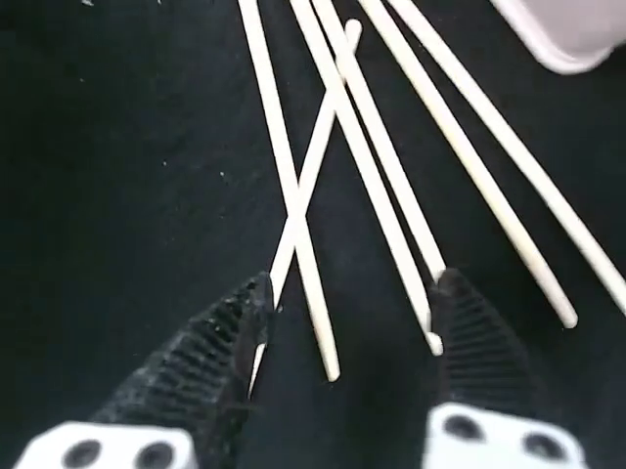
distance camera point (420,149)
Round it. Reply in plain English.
Point (420,149) appears at a camera distance of 0.16 m.
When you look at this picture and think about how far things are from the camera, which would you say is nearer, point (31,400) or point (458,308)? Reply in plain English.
Of the two, point (31,400) and point (458,308), the one nearest the camera is point (458,308).
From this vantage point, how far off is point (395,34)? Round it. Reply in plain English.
The picture puts point (395,34) at a depth of 0.16 m.
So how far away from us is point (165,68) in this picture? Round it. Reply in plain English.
The depth of point (165,68) is 0.15 m.
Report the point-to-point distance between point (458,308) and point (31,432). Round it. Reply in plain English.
As the crow flies, point (458,308) to point (31,432) is 0.15 m.
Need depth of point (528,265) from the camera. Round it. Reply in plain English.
The distance between the lens and point (528,265) is 0.17 m.
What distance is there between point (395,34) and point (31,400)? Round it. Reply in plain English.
From point (395,34) to point (31,400) it is 0.18 m.
